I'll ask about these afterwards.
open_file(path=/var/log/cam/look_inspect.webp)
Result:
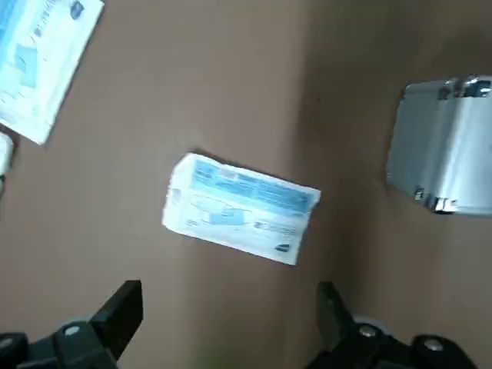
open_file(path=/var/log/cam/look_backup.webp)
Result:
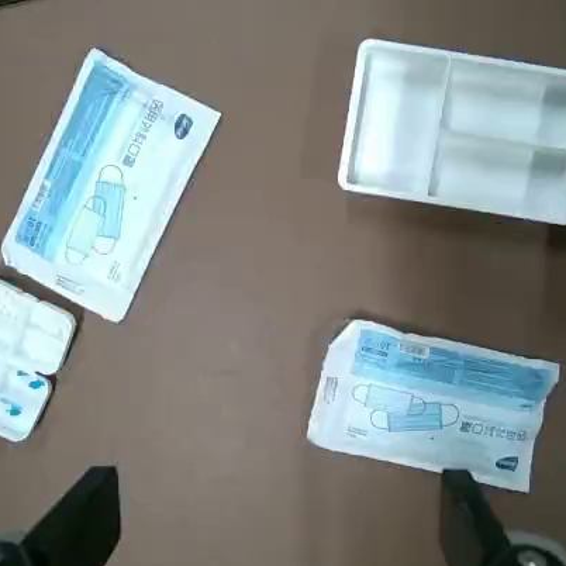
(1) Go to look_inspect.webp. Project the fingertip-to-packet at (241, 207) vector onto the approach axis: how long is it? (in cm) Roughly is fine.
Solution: ~34 cm
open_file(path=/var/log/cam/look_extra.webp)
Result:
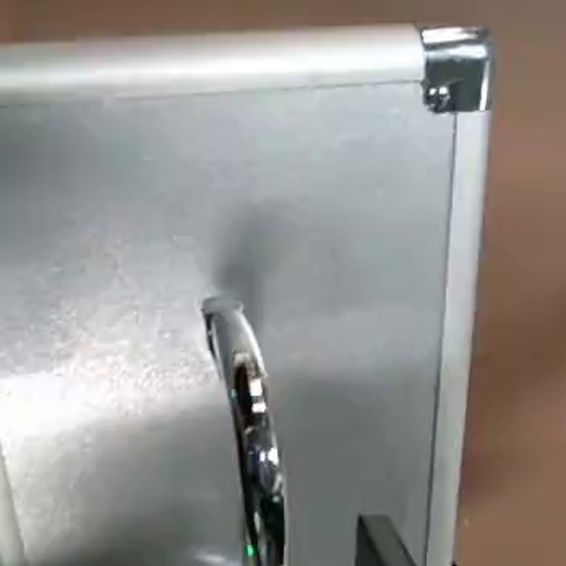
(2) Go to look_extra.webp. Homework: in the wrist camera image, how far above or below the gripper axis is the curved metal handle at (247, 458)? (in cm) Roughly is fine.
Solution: up by 2 cm
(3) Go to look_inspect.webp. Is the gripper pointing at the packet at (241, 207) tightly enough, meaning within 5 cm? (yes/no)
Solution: yes
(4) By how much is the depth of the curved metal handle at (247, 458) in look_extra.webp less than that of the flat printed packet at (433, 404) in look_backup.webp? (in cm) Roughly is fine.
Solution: 43 cm
